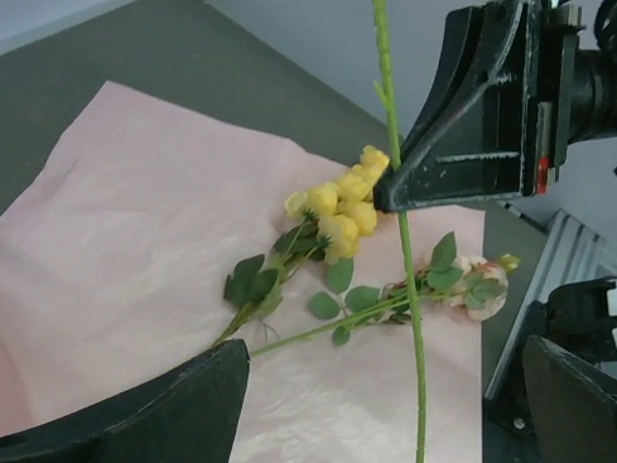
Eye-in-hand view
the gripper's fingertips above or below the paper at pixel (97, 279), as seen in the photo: below
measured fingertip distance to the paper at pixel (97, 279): 437 millimetres
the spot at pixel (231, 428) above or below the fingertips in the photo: below
